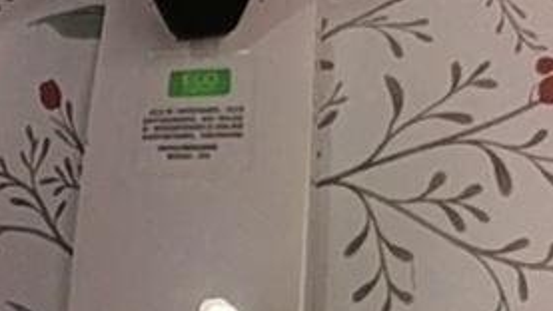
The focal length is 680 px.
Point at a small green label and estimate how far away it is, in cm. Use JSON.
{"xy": [184, 80], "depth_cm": 15.6}
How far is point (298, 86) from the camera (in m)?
0.153
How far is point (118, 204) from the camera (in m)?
0.153
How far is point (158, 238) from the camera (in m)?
0.151
